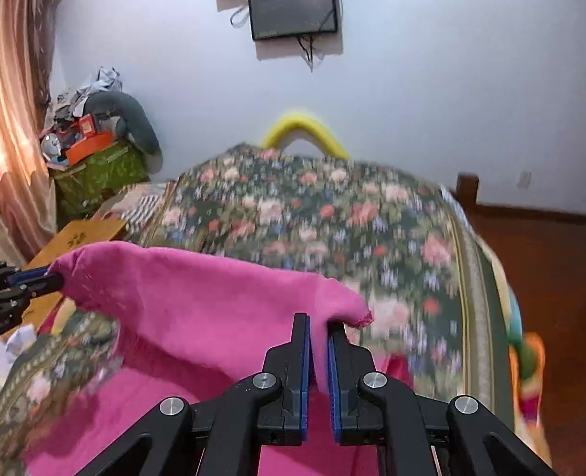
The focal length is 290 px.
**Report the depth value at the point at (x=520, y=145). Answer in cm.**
117.7

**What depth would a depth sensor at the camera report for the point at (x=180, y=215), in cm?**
68.0

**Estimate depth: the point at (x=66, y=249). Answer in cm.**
71.5

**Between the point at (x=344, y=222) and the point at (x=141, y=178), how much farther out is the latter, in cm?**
111.5

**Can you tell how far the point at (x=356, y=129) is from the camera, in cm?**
137.4

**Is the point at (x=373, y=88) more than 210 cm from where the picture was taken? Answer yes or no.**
No.

